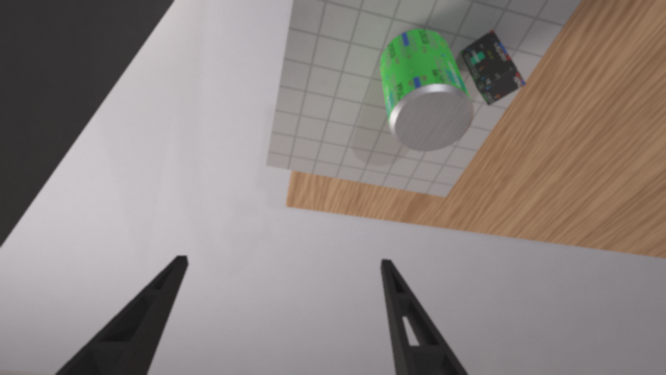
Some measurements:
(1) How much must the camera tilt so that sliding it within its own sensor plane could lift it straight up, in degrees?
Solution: 43°.
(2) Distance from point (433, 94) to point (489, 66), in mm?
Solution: 87 mm.
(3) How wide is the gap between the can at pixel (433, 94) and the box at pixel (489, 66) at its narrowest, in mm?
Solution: 11 mm.
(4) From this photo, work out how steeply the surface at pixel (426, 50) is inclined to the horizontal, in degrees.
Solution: 90°.
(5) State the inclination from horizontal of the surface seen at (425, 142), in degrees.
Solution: 0°.
